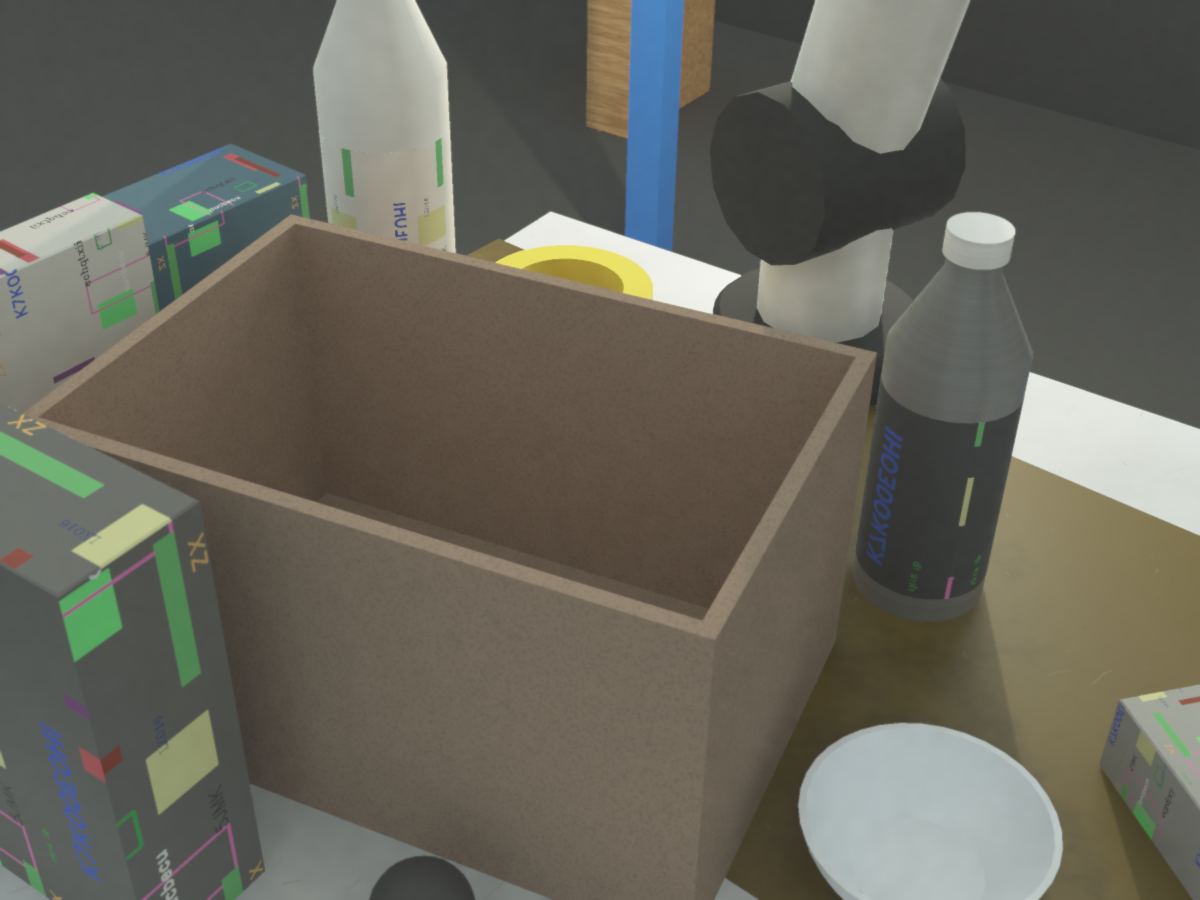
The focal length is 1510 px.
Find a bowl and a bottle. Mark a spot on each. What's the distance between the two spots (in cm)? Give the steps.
Bowl: at (927, 818), depth ≈ 65.9 cm
Bottle: at (944, 431), depth ≈ 70.1 cm
Offset across the image ≈ 17.0 cm
Depth offset = 70.1 - 65.9 = 4.2 cm
Total distance = √(offset across the image² + depth offset²) = √(17.0² + 4.2²) = 17.5 cm
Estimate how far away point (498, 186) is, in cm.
280.1
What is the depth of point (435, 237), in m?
0.91
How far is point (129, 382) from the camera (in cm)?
65.6
